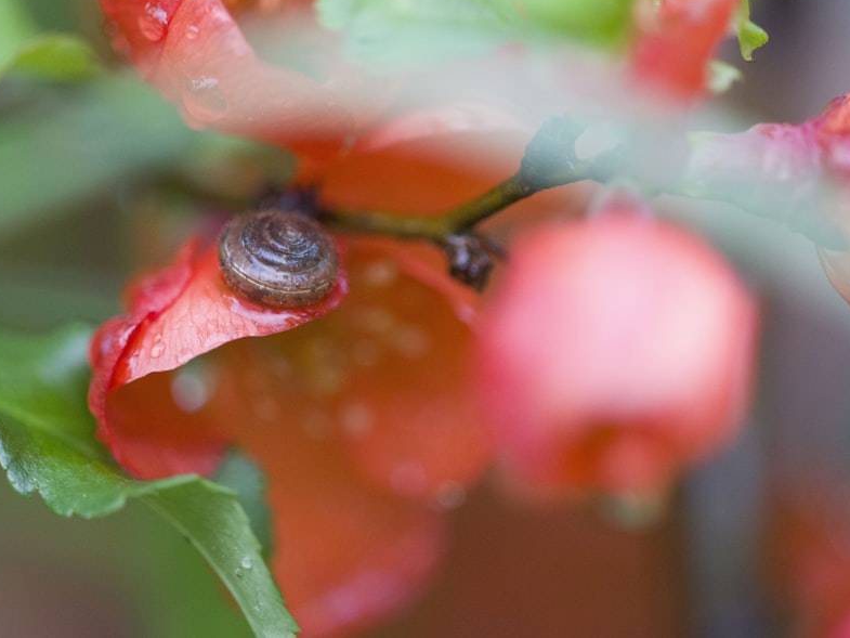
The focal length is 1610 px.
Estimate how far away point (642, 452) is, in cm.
11.0
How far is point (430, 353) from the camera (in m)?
0.15
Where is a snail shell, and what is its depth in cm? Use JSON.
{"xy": [278, 258], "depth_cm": 11.8}
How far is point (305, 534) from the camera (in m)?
0.15
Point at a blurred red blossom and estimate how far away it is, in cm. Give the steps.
Location: (613, 355)
Edges: (513, 472), (706, 245)
Apparent size = √((706 - 513)² + (472 - 245)²) = 298 px
Physical size ≈ 2.0 cm
Depth = focal length · physical size / apparent size = 1610 · 2.0 / 298 = 10.8 cm
